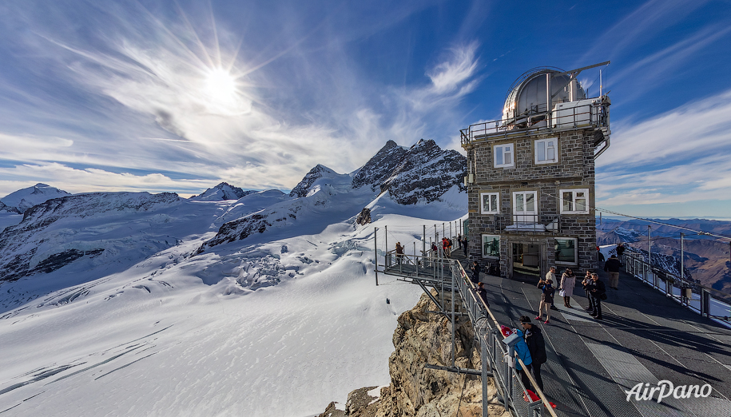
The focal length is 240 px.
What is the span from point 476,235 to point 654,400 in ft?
33.6

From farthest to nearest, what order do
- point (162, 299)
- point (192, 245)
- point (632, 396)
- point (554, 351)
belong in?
1. point (192, 245)
2. point (162, 299)
3. point (554, 351)
4. point (632, 396)

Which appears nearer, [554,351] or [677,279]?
[554,351]

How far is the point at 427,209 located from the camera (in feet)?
221

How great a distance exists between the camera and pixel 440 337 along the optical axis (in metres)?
9.71

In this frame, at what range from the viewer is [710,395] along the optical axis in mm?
5109

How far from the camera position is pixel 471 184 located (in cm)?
1515

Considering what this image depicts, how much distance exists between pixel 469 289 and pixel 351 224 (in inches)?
2487

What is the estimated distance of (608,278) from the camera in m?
12.6

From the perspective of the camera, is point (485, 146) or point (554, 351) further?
point (485, 146)

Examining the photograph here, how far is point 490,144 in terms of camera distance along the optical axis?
14266 millimetres

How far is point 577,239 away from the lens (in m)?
12.7

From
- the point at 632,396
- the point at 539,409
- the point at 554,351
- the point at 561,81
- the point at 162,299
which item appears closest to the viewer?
the point at 539,409

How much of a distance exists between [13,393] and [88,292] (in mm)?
30138

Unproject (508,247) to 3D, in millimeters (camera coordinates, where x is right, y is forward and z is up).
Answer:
(7873, 13453, -2133)

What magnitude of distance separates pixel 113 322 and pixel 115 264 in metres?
46.5

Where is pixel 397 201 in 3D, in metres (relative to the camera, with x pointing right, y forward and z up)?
(9.66, 73.88, 2.05)

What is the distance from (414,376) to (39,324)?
173 feet

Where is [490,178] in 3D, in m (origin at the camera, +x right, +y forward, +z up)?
(7.30, 14.31, 1.75)

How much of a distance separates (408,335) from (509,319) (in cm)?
474

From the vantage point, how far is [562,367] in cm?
602

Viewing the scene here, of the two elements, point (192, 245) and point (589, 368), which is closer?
point (589, 368)

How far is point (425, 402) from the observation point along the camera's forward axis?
8.50 metres
